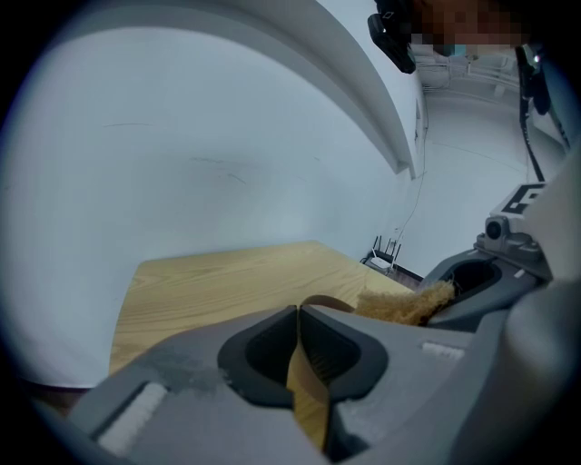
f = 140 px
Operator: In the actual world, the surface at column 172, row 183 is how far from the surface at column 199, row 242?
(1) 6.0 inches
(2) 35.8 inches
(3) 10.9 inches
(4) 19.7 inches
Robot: 1
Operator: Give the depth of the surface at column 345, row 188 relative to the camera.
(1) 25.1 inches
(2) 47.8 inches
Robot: 1
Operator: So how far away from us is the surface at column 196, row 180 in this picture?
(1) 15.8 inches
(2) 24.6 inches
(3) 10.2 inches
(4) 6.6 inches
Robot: 3
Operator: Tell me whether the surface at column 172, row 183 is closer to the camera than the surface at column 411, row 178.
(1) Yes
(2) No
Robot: 1
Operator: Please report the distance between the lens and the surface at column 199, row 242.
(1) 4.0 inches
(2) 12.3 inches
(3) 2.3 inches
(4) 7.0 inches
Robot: 2
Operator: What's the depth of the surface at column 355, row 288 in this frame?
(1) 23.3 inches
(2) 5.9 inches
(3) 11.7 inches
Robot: 3
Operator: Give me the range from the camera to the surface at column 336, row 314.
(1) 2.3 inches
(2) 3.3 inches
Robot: 2
